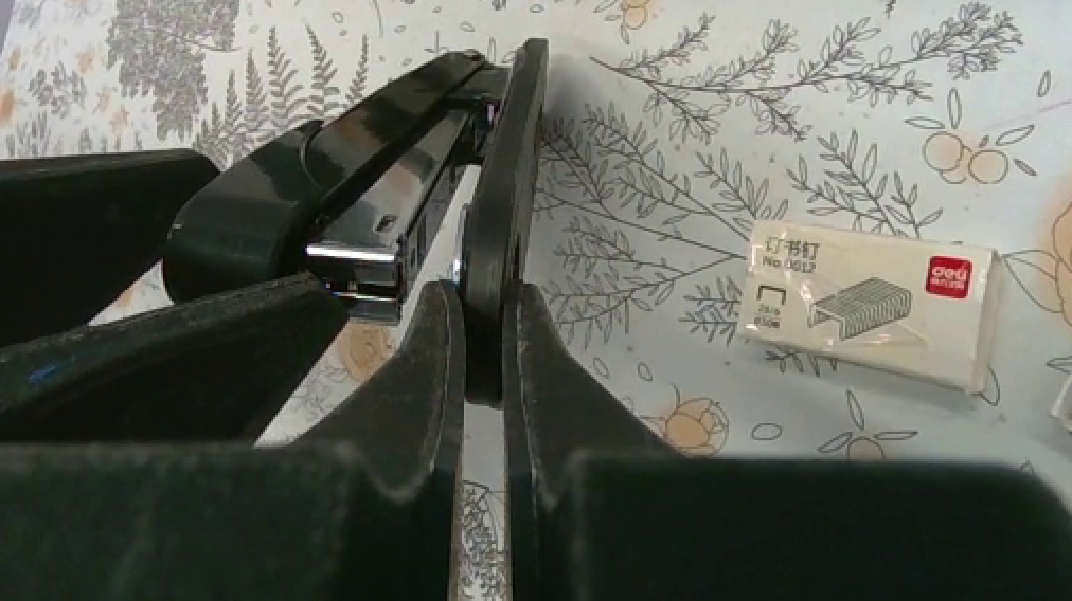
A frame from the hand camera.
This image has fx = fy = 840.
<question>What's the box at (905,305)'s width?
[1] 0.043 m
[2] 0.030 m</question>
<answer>[2] 0.030 m</answer>
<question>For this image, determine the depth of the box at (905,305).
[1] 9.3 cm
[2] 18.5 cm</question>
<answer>[2] 18.5 cm</answer>
